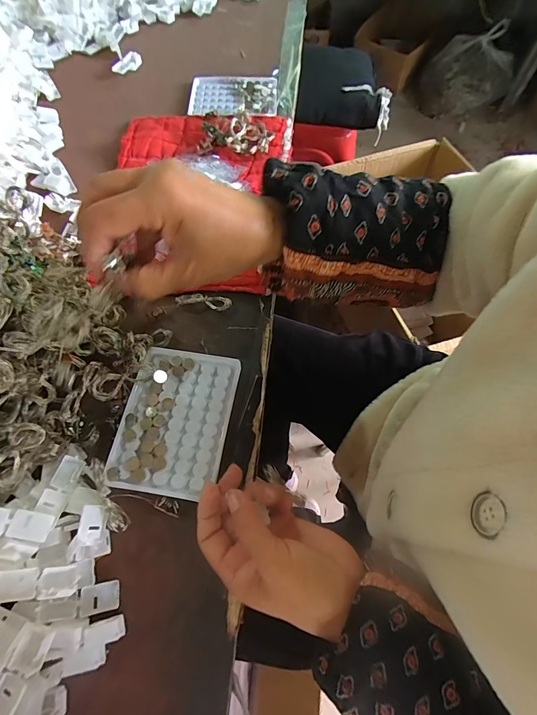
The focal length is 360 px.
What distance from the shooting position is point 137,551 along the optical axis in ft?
0.985

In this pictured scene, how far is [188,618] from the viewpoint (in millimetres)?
279

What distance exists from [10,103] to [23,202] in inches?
12.38

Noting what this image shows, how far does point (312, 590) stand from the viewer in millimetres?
232

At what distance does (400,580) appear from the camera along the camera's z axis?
0.253 m

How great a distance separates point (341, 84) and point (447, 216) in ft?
2.704

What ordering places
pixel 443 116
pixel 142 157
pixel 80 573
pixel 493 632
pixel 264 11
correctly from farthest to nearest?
pixel 443 116 → pixel 264 11 → pixel 142 157 → pixel 80 573 → pixel 493 632

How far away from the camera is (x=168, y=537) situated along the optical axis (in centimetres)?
30.5

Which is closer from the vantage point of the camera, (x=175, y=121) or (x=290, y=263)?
(x=290, y=263)

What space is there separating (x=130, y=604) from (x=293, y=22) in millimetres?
881

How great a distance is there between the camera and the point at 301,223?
0.235 meters

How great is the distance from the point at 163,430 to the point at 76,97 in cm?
56.3

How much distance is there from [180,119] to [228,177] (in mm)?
146

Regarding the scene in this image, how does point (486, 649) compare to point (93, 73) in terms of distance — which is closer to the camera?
point (486, 649)

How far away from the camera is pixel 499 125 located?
167.1 cm

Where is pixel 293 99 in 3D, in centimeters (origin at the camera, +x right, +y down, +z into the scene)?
(3.8, -40.4, 56.2)

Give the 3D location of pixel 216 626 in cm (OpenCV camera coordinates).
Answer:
(-4.0, 20.7, 27.6)

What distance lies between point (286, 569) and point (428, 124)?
1.993m

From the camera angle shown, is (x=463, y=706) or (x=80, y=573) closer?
(x=463, y=706)

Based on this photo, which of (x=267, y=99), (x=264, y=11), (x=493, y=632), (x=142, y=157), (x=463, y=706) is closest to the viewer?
(x=493, y=632)

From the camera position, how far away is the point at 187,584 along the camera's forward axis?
290mm

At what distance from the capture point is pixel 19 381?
28.3 cm

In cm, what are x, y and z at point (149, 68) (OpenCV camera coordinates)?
(-19.9, -48.7, 60.5)
